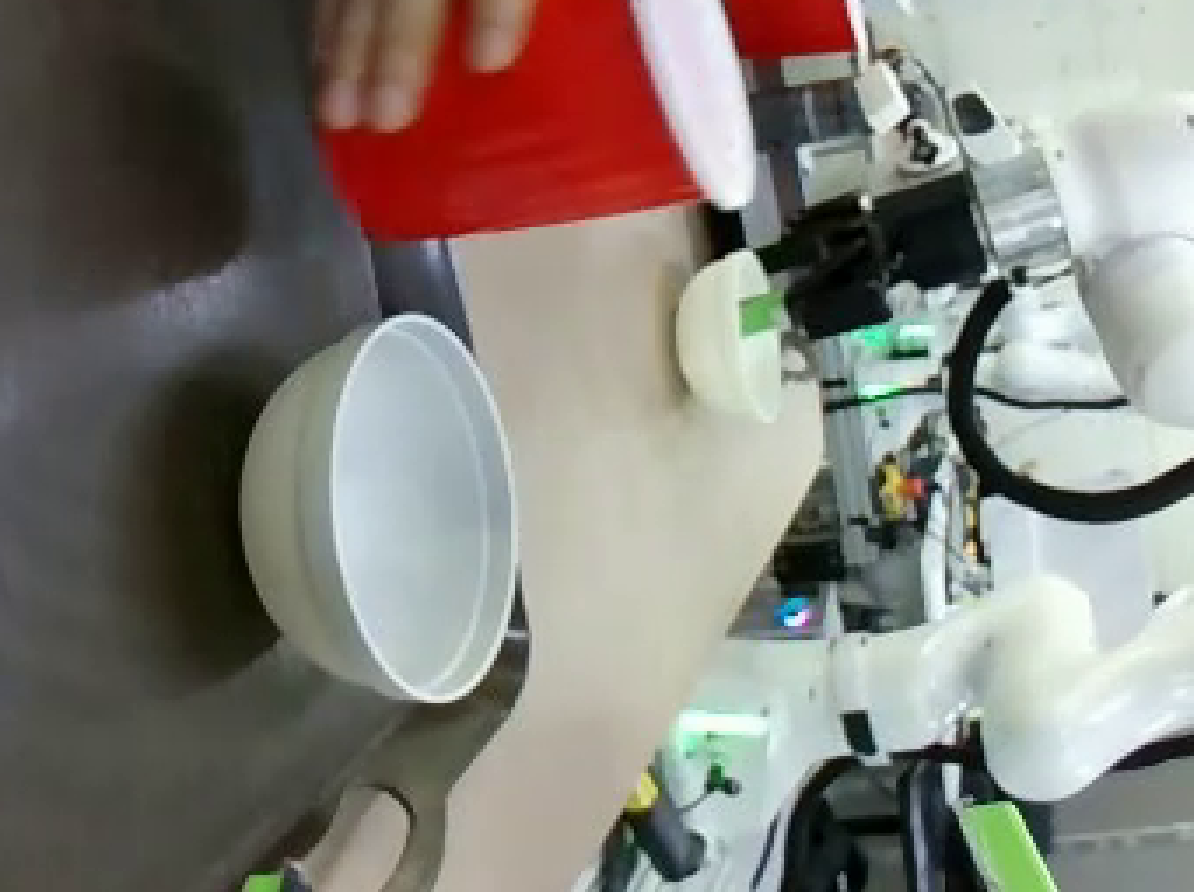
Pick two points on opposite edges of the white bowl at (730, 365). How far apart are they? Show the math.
Physical span ≈ 9.9 cm
Edge pixels: (720, 261), (736, 418)
Span in the image = √((736 − 720)² + (418 − 261)²) = 158 px
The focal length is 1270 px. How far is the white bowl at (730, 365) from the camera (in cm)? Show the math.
Distance from the camera = focal length × physical span / span in the image = 1270 × 9.9 / 158 = 79.6 cm
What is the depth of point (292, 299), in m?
0.399
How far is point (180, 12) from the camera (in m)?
0.353
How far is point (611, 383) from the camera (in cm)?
69.1
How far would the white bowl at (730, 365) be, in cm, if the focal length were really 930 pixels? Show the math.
Distance from the camera = focal length × physical span / span in the image = 930 × 9.9 / 158 = 58.3 cm
